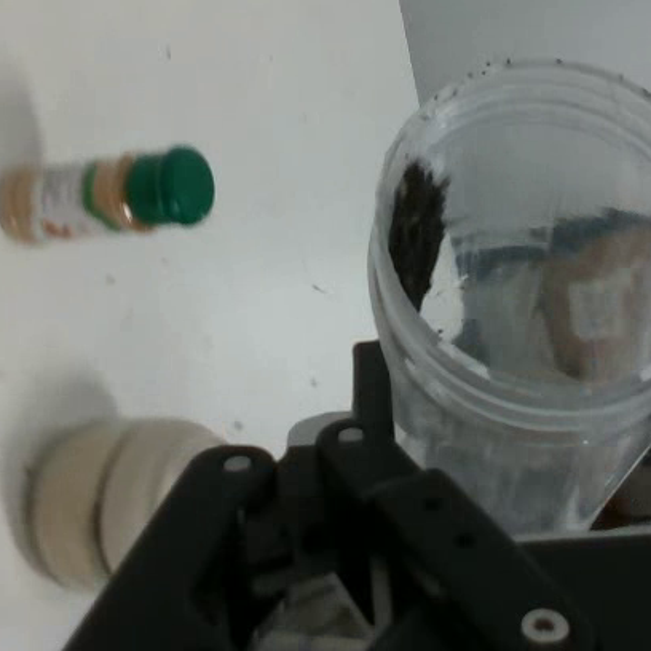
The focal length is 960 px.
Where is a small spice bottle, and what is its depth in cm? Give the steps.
Location: (142, 192)
Edge pixels: (100, 161), (108, 232)
Apparent size = sqrt((108 - 100)**2 + (232 - 161)**2) = 71 px
Physical size ~ 3.2 cm
Depth = focal length * physical size / apparent size = 960 * 3.2 / 71 = 43.3 cm
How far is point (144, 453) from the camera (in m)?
0.434
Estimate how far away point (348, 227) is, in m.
0.770
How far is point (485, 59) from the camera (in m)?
1.184
